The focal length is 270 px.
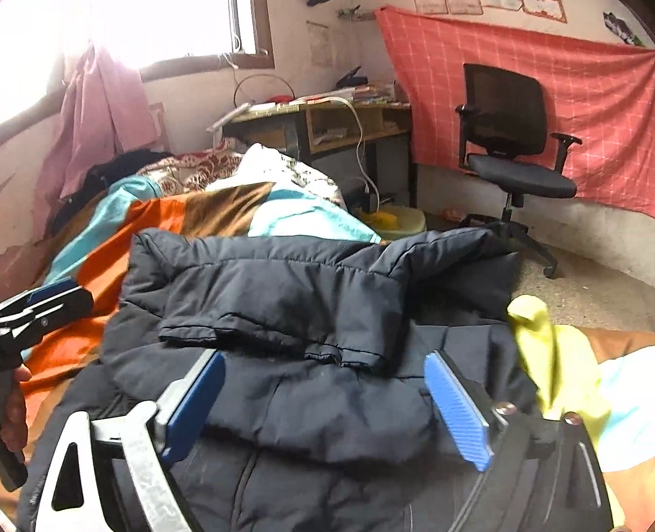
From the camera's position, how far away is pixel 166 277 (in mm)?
308

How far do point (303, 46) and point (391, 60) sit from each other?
52.8cm

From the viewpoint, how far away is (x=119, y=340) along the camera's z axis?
0.804 ft

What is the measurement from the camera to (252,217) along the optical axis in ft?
1.332

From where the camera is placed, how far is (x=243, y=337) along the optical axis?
20.5 centimetres

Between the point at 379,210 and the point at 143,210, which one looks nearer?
the point at 143,210

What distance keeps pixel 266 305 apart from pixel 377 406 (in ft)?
0.393

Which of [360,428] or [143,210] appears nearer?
[360,428]

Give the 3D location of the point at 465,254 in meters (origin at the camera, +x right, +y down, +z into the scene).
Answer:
(0.142, -0.013, 0.252)

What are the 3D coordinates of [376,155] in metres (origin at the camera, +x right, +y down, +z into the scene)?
(0.316, -0.724, 1.634)

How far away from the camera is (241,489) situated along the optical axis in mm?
144

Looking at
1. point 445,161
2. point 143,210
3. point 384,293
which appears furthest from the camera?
point 445,161

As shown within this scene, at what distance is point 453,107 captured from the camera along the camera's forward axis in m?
1.177

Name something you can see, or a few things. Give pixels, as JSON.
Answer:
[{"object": "yellow-green cloth", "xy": [554, 360]}]

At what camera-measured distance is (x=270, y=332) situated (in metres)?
0.203

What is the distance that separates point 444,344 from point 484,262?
0.361 ft

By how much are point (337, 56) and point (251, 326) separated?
62.16 inches

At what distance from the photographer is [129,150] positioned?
0.526 m
